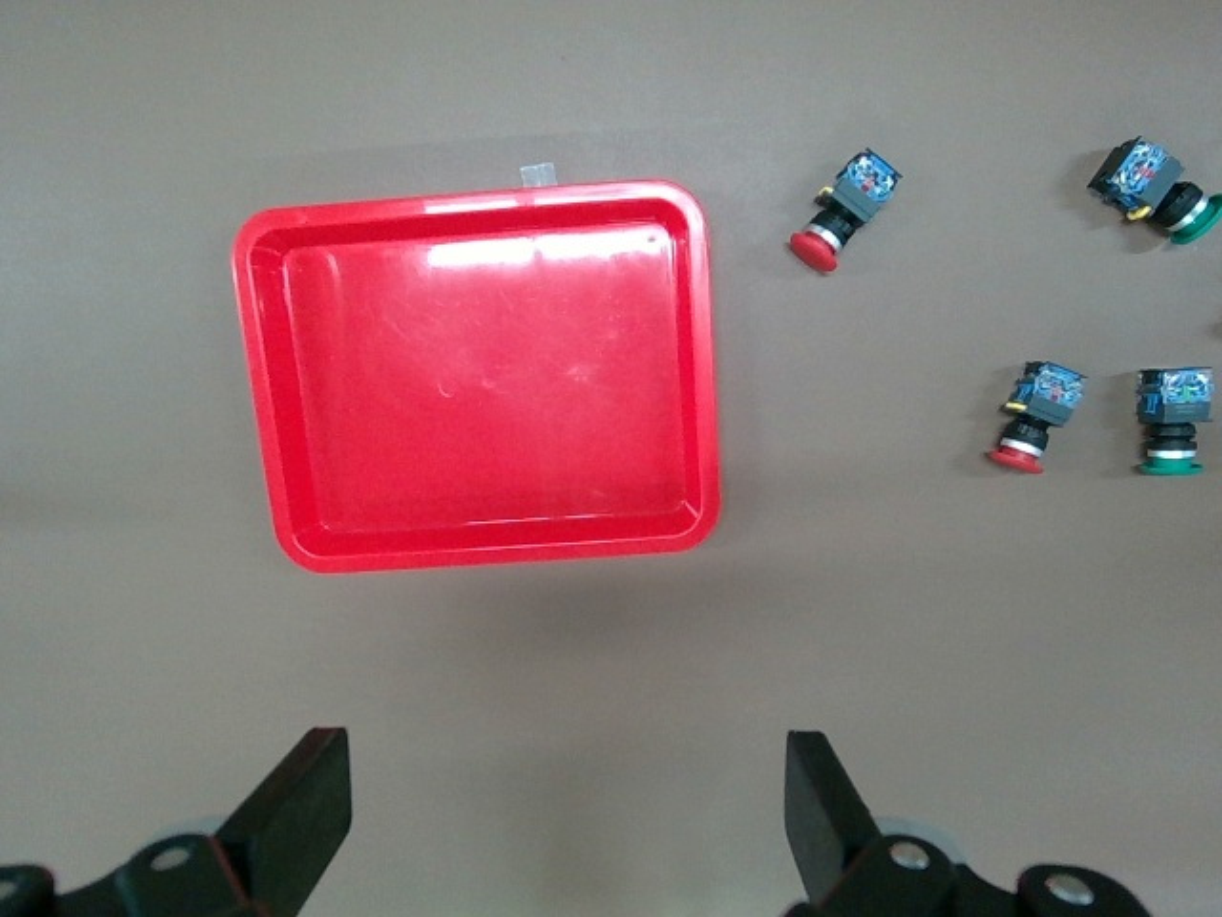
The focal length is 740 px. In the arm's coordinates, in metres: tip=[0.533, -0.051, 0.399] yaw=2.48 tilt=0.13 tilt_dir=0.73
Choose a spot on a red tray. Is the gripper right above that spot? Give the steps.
Red tray: at (482, 367)
Spot straight below the gripper: (615, 435)
Gap right in the picture: about -0.098 m
Gap up in the picture: about 0.053 m
Picture right, in the arm's axes = (cos(yaw), sin(yaw)) = (cos(2.48), sin(2.48)) = (-0.789, 0.614)
Picture up, in the arm's axes = (-sin(yaw), cos(yaw)) = (-0.614, -0.789)
Move = gap right * picture right + gap up * picture up = -0.098 * (-0.789, 0.614) + 0.053 * (-0.614, -0.789) = (0.045, -0.102) m
Target = tip + move = (0.533, -0.051) + (0.045, -0.102) = (0.578, -0.153) m
Length of the move = sqrt(0.045^2 + (-0.102)^2) = 0.111 m
Lined up (within 0.02 m)? 0.111 >= 0.02, so no
